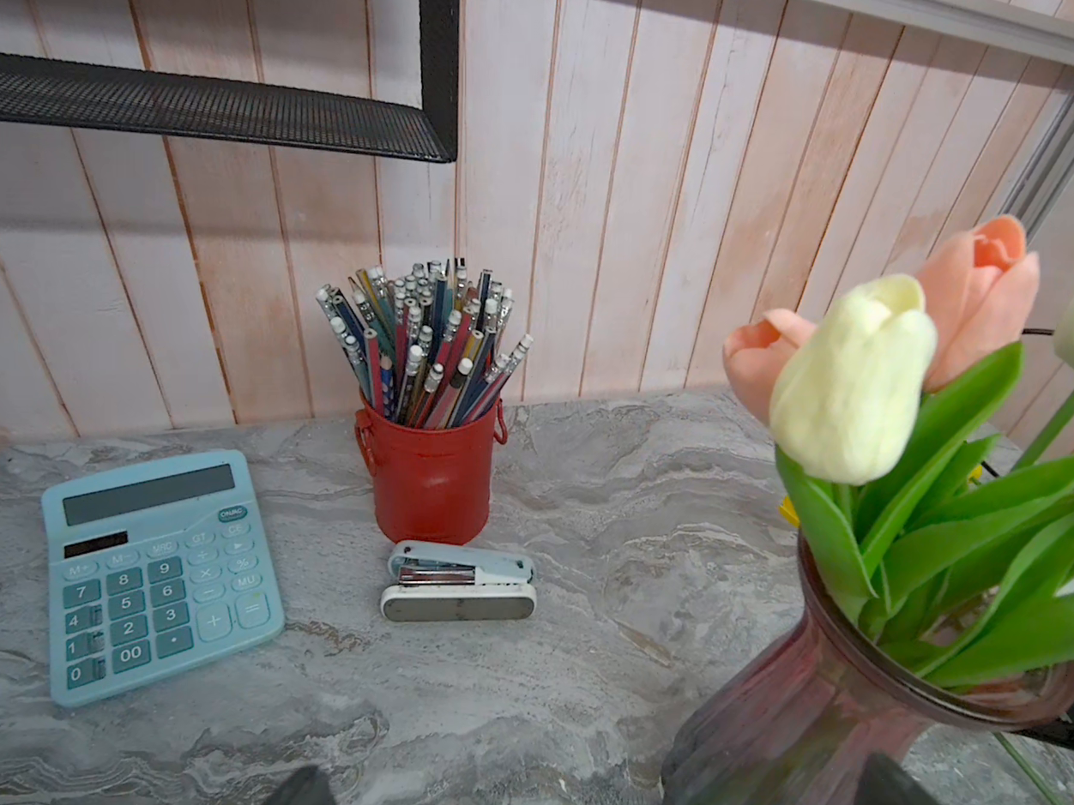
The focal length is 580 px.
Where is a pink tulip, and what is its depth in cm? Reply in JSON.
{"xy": [979, 276], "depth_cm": 14.1}
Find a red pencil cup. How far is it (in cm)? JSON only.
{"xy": [430, 469], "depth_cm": 39.2}
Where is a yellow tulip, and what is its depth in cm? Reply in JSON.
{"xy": [853, 379], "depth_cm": 12.6}
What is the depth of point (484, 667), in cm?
38.4
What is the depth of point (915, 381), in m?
0.126
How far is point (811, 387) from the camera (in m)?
0.133
